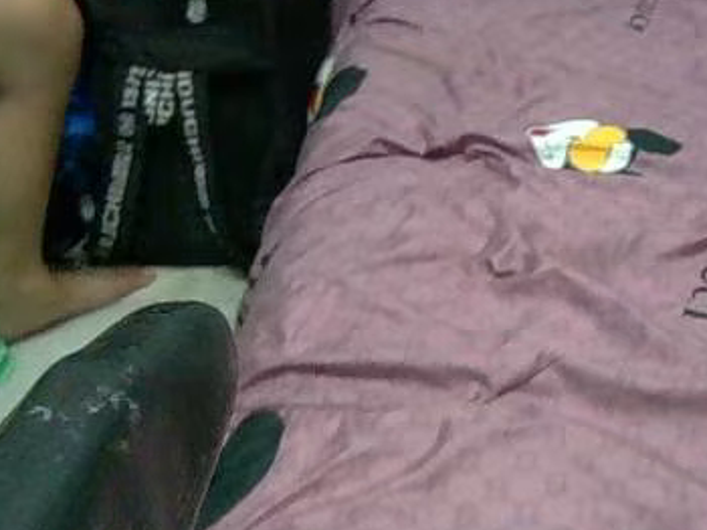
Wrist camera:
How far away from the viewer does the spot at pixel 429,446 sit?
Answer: ~46.2 cm
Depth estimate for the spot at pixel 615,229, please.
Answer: ~61.3 cm
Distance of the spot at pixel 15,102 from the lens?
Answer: ~94.6 cm
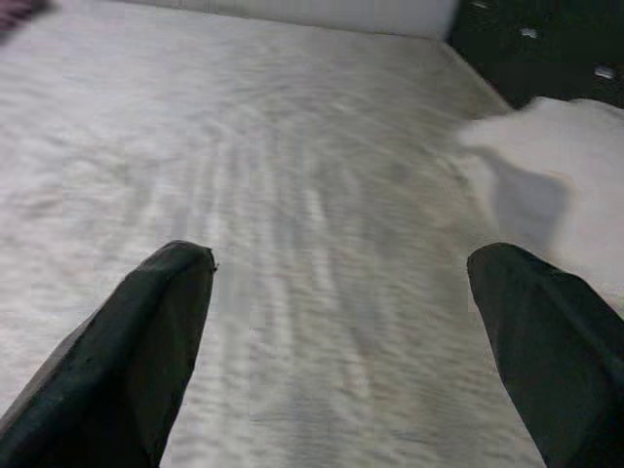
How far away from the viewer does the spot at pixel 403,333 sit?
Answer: ~47.6 cm
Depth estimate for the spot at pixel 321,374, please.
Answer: ~42.3 cm
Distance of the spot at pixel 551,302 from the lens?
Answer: ~7.2 cm
